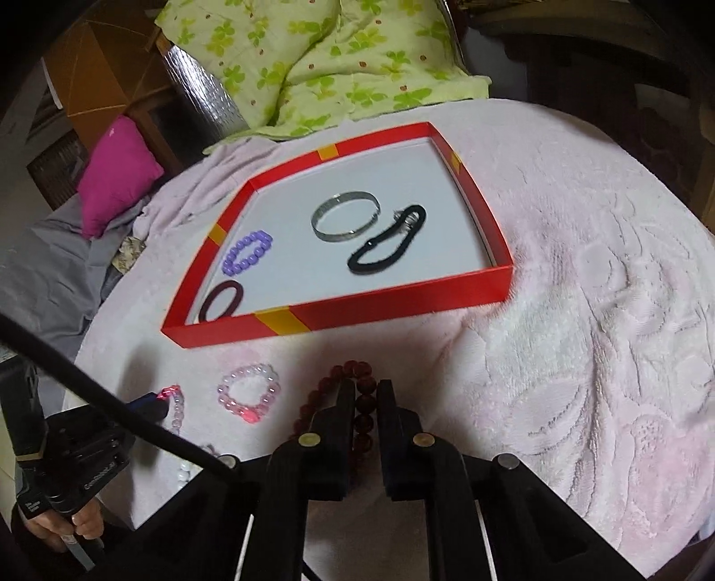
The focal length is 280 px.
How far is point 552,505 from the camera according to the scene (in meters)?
0.05

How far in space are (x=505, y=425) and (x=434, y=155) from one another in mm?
276

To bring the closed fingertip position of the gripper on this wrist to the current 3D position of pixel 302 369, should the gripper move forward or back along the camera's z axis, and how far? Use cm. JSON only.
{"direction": "forward", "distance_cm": 3.3}

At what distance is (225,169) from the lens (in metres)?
0.49

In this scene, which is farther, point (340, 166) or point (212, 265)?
point (340, 166)

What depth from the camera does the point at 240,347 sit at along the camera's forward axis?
0.625 feet

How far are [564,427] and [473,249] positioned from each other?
12.5cm

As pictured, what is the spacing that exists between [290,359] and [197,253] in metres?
0.17

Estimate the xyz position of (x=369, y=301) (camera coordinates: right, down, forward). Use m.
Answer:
(0.004, -0.007, 0.148)

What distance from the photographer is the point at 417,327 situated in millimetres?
154

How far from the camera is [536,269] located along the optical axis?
0.497 ft

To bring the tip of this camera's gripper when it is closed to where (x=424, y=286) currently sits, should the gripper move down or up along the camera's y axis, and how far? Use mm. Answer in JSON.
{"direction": "up", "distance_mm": 51}

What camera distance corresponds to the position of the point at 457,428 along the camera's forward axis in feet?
0.38

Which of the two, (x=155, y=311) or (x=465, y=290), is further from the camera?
(x=155, y=311)

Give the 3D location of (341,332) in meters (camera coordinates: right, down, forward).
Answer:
(-0.013, 0.011, 0.169)

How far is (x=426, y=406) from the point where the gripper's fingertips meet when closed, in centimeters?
3.2

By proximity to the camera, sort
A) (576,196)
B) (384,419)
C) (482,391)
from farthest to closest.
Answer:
(576,196) → (482,391) → (384,419)

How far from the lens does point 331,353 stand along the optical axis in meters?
0.16

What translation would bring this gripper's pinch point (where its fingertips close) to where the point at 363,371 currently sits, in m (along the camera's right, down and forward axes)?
(-0.001, -0.008, 0.009)

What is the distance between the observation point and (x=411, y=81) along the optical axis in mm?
508

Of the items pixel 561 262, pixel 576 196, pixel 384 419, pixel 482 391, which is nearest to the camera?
pixel 384 419

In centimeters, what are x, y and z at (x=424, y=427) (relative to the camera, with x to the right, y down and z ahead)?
(2.9, 5.3, 12.1)

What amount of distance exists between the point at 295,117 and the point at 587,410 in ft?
2.80

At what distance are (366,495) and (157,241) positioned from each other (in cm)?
73.9

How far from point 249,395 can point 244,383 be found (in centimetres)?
1.1

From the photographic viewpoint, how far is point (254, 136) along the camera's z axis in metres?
0.55

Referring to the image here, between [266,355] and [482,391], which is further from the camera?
[266,355]
